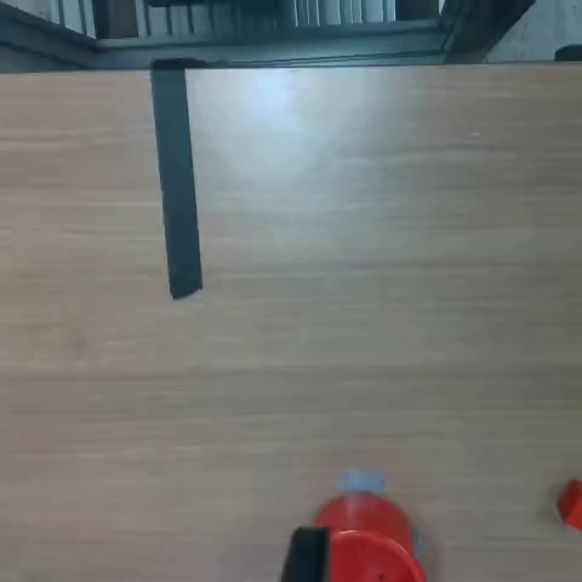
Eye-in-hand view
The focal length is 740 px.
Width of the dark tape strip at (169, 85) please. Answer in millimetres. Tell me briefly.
24 millimeters
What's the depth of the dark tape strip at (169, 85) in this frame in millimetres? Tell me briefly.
I'd say 508 millimeters.
